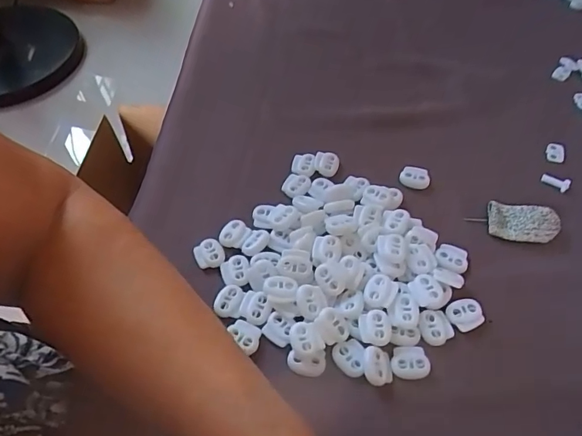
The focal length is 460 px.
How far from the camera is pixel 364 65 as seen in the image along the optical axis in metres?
0.452

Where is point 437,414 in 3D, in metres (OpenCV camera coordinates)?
(0.082, 0.109, 0.255)

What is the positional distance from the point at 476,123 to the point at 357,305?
0.213m

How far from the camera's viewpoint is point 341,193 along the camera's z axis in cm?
33.0

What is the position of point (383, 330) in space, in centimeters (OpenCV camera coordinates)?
(5.5, 6.7, 27.3)

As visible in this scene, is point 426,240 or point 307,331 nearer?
point 307,331

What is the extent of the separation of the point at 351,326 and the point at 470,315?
7.4 centimetres

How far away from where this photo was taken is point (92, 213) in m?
0.268

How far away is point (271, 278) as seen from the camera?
0.295 metres

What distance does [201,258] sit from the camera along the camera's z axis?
31.6 centimetres

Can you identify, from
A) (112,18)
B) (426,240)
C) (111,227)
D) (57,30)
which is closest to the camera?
(111,227)

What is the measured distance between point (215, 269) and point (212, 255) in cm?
1.0

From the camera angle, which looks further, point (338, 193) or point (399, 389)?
point (338, 193)

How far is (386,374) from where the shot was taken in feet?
0.868

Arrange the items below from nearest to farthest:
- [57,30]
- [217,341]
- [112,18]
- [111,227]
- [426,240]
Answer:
[217,341], [111,227], [426,240], [57,30], [112,18]

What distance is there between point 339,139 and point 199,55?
0.663 feet

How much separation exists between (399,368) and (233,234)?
5.53 inches

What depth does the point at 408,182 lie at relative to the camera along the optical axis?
353 mm

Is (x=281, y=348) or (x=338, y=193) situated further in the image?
(x=338, y=193)

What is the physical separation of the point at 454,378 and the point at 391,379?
3.6 centimetres

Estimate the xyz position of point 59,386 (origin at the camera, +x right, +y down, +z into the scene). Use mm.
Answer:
(-154, 112, 306)

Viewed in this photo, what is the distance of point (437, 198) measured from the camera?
348mm

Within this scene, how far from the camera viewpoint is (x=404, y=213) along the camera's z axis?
12.73 inches
